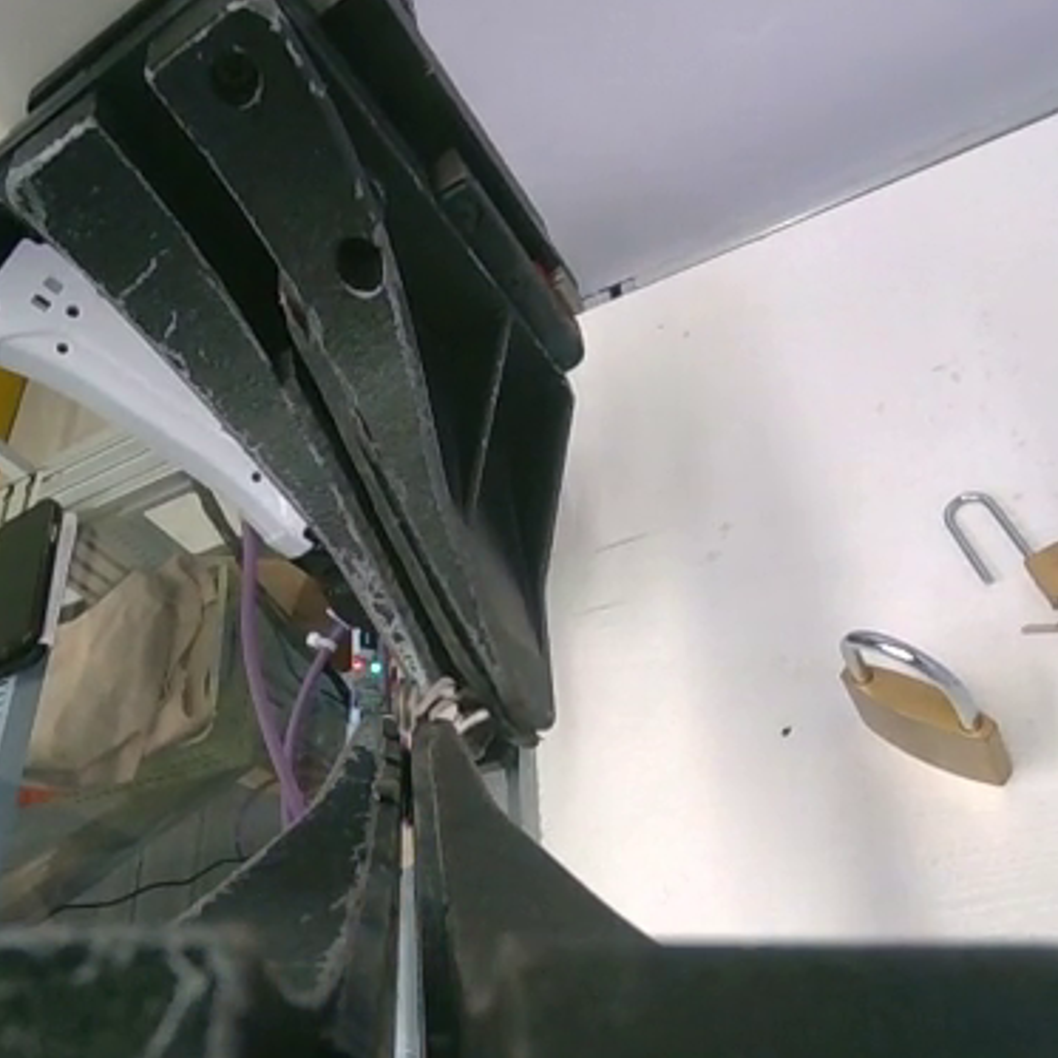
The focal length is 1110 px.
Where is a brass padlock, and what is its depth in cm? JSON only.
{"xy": [923, 710], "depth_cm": 46.0}
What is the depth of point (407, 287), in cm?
19.7
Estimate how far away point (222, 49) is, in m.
0.162
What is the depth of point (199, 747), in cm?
103.4
